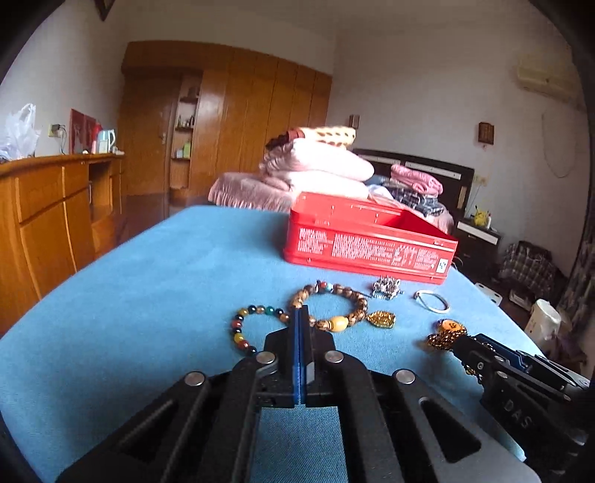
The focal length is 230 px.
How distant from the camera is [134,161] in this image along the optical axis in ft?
9.20

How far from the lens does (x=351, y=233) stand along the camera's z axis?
0.903 feet

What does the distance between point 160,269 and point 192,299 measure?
2.99 inches

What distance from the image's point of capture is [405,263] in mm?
283

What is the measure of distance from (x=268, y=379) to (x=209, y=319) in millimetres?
122

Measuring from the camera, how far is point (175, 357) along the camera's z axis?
0.423ft

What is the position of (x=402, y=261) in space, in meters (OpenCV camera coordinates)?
(0.141, 0.011, 0.283)

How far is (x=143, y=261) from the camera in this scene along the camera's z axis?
0.785 ft

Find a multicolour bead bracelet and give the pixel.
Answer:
[238,326]

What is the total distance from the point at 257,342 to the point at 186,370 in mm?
57

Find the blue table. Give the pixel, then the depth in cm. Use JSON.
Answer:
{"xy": [148, 290], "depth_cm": 19.1}

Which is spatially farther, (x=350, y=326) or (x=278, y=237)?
(x=278, y=237)

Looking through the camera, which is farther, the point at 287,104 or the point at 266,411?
the point at 287,104

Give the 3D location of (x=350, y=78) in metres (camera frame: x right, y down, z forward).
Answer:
(0.926, -3.023, 3.020)

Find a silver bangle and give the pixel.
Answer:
(431, 300)

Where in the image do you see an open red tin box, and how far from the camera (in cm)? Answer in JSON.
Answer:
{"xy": [367, 242], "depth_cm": 27.7}

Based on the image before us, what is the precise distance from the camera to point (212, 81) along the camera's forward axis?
98.27 inches

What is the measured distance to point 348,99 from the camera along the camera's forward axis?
3180 millimetres

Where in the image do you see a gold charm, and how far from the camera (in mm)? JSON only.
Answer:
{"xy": [382, 319], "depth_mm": 194}

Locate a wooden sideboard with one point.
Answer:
(48, 215)

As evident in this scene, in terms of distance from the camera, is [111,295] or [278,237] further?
[278,237]

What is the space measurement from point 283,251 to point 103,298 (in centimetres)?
24.4

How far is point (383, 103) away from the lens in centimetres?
264.9
